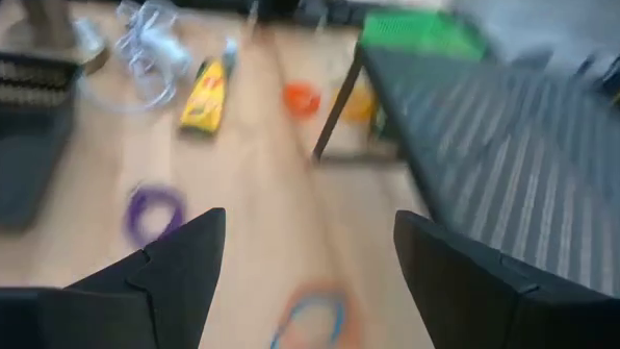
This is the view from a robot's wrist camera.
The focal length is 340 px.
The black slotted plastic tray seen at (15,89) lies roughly 0.336 metres from the fingertips.
